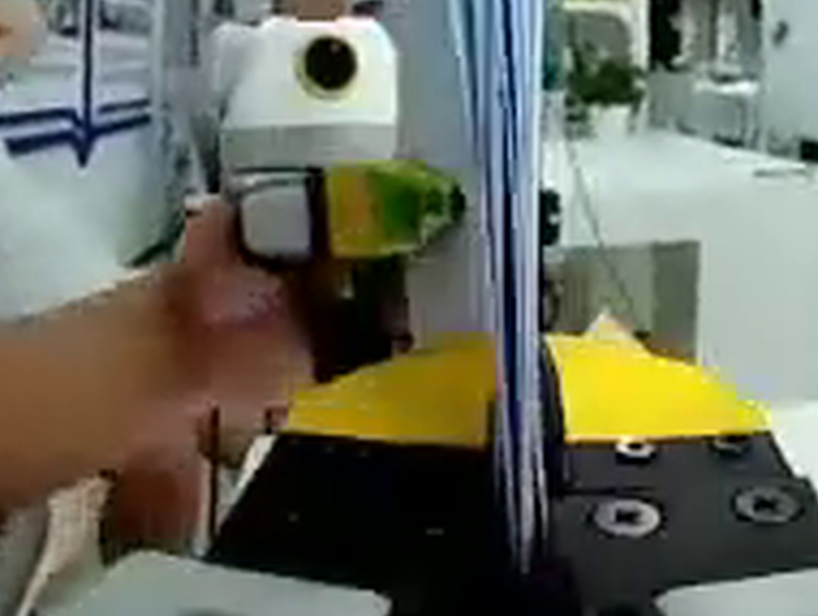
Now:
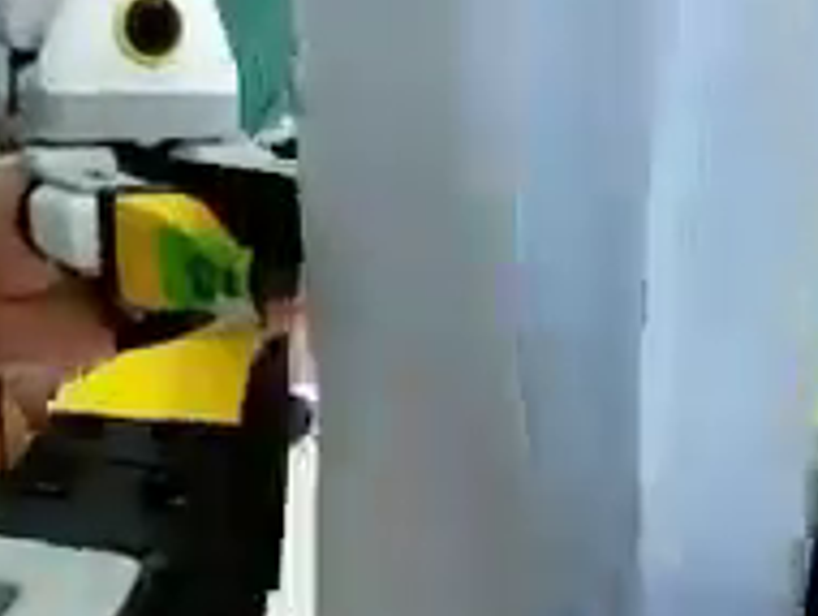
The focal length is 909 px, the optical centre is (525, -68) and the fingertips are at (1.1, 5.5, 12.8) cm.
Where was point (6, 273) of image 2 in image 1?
[213, 304]
